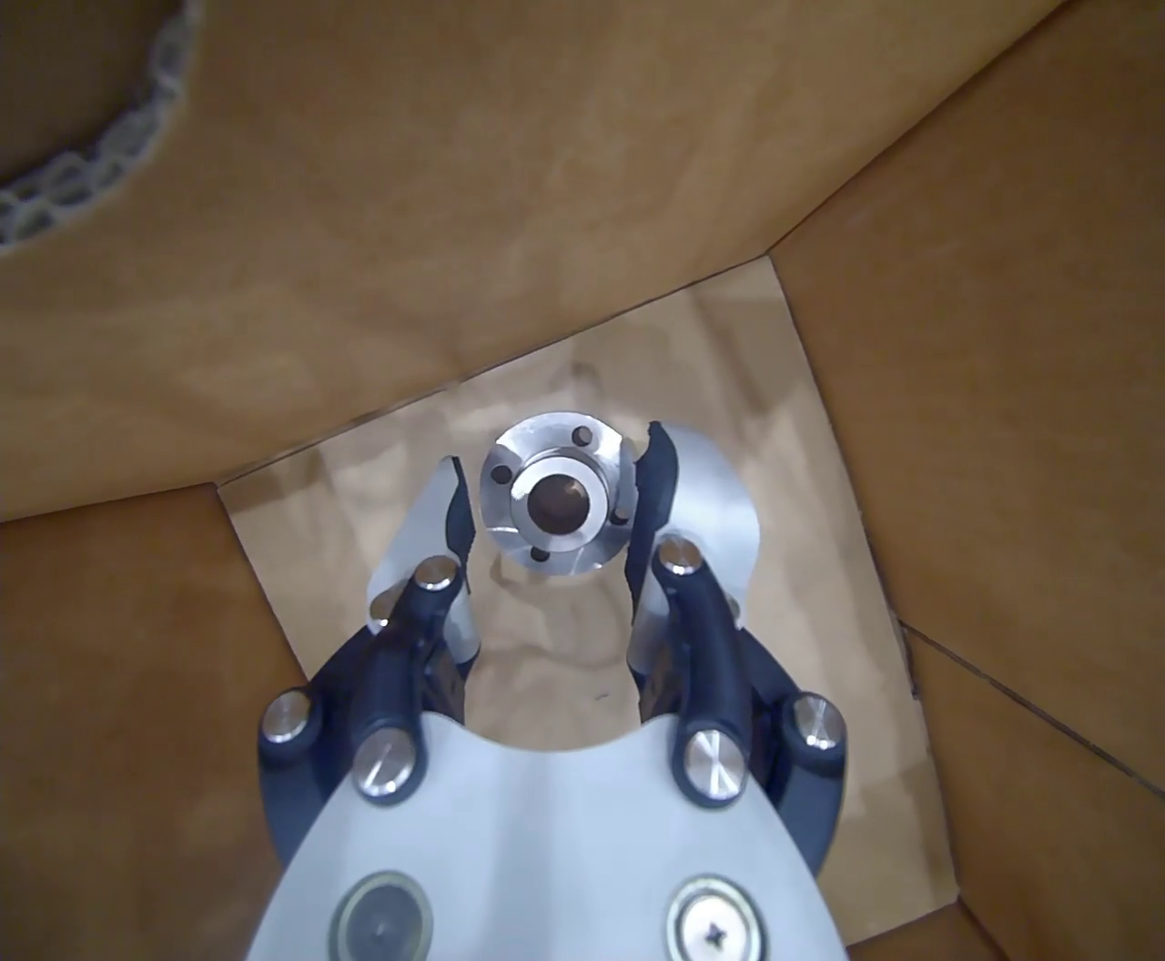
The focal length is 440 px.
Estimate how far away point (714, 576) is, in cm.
8.5
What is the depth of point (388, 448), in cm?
15.6
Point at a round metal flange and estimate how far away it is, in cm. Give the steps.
Position in the image: (557, 504)
Edge pixels: (557, 411), (557, 574)
Apparent size = 574 - 411 = 163 px
Physical size ≈ 5.4 cm
Depth = focal length × physical size / apparent size = 440 × 5.4 / 163 = 14.6 cm
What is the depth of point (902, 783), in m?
0.16
